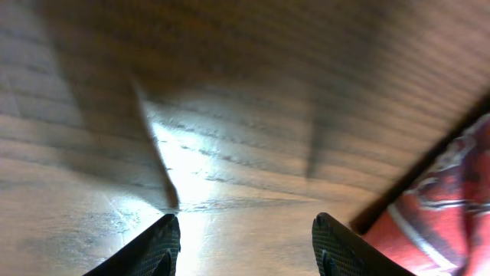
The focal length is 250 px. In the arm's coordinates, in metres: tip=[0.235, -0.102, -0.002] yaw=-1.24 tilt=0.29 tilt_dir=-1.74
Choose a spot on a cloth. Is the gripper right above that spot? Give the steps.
Cloth: pixel (429, 233)
Where the gripper would land: (237, 203)
Error right in the image ≈ 0.091 m
Error up in the image ≈ -0.023 m
Image right, in the arm's axes = (cos(yaw), sin(yaw)) = (cos(-1.24), sin(-1.24)) = (0.325, -0.946)
Image up, in the arm's axes = (-sin(yaw), cos(yaw)) = (0.946, 0.325)
Move = error right × image right + error up × image up = 0.091 × (0.325, -0.946) + (-0.023) × (0.946, 0.325) = (0.008, -0.094) m
New position = tip + move = (0.235, -0.102) + (0.008, -0.094) = (0.243, -0.196) m
Distance to move = √(0.008² + (-0.094)²) = 0.094 m
Lined up (within 0.02 m)? 0.094 ≥ 0.02, so no
